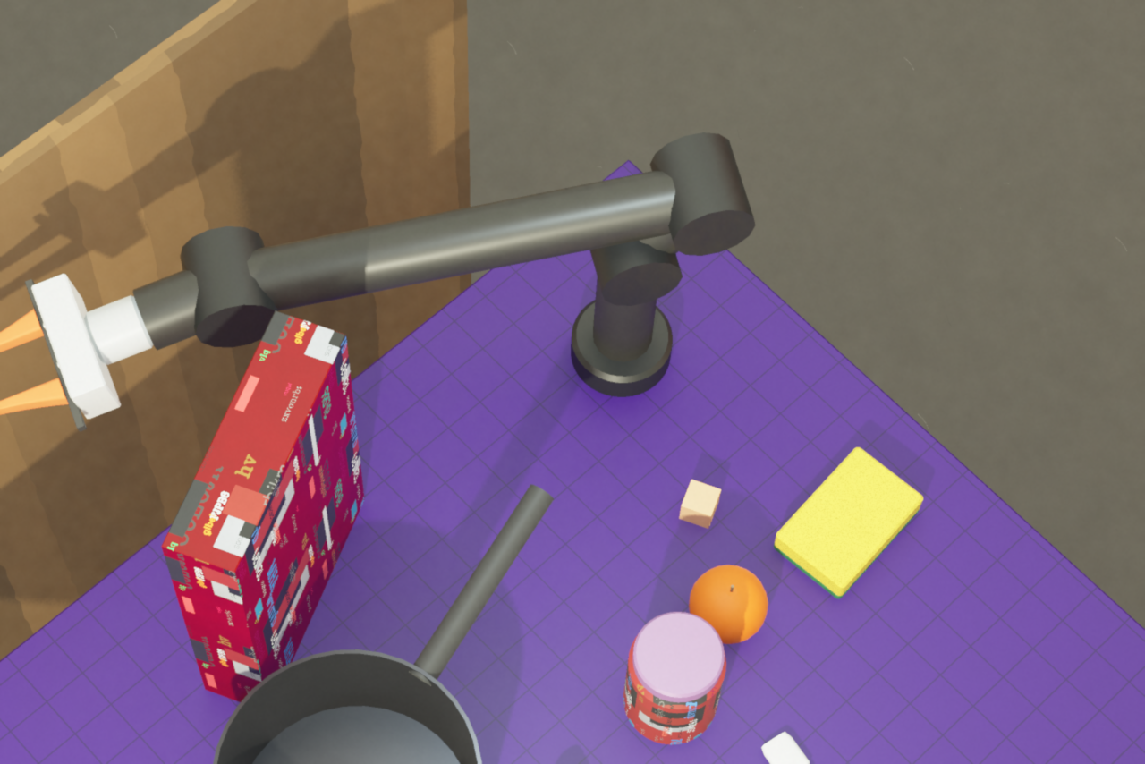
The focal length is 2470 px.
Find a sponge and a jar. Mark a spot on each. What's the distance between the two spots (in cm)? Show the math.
Sponge: pixel (848, 522), depth ≈ 202.3 cm
Jar: pixel (674, 678), depth ≈ 187.1 cm
Difference in the image plane ≈ 18.5 cm
Depth difference = 202.3 - 187.1 = 15.2 cm
Distance = √(difference in the image plane² + depth difference²) = √(18.5² + 15.2²) = 23.9 cm
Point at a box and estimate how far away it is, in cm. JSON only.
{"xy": [268, 508], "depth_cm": 173.6}
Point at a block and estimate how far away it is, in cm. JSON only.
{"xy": [699, 504], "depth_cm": 202.9}
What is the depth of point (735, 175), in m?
1.89
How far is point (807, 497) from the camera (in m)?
2.06
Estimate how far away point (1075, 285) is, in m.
2.97
